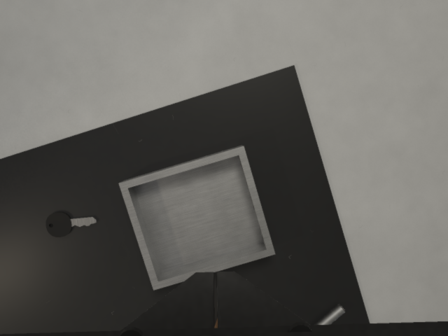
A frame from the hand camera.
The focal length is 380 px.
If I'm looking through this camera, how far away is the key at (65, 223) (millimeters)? 360 mm
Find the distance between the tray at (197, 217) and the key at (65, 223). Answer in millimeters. 126 mm
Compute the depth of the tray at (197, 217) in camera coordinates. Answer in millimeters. 362 mm
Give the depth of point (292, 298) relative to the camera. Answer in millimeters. 374 mm
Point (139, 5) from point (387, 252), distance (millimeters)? 337 mm
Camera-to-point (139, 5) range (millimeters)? 348 mm
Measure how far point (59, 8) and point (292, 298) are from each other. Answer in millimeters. 354 mm
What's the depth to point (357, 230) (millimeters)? 372 mm
